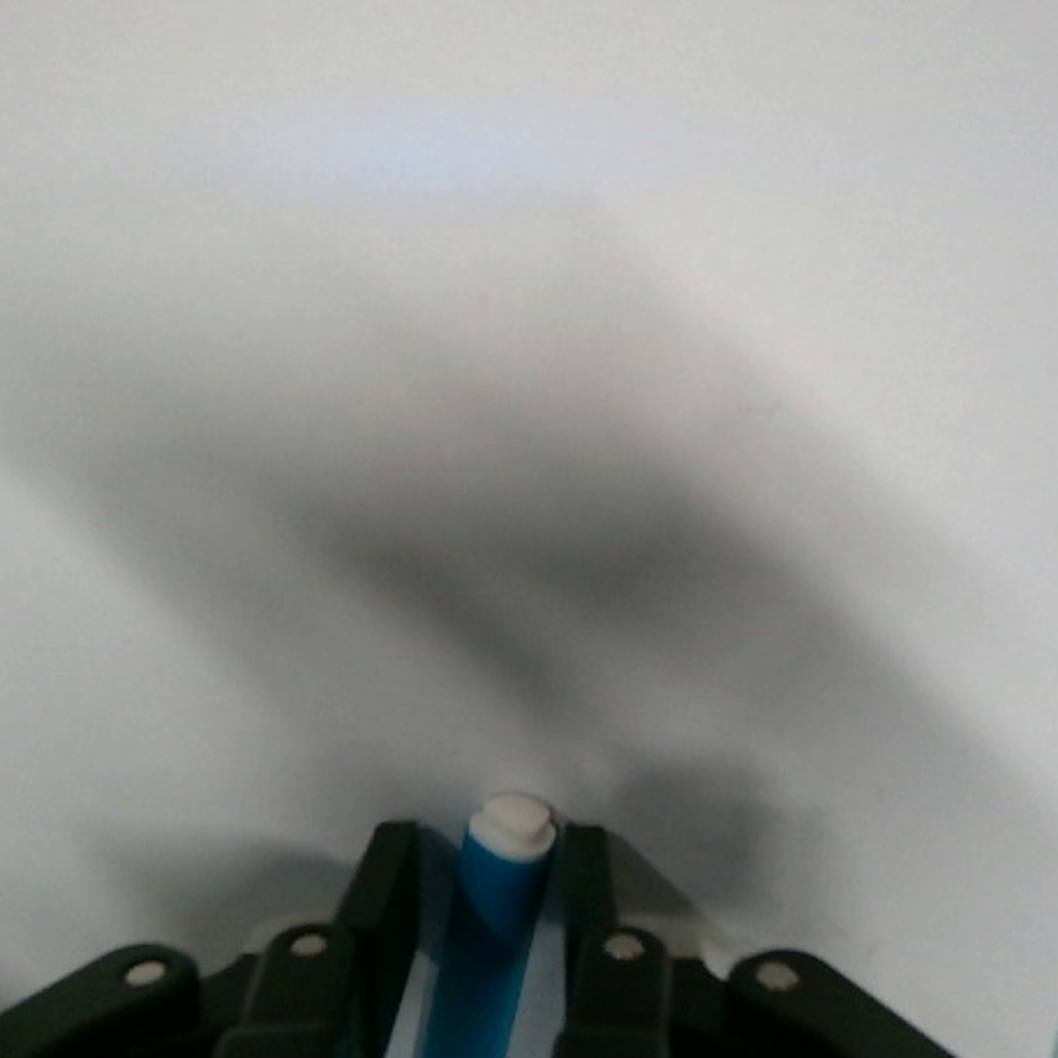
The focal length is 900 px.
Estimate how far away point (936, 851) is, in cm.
16.0
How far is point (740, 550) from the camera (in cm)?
15.1
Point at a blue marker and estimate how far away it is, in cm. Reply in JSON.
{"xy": [511, 832], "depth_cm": 14.9}
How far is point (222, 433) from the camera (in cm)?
14.9
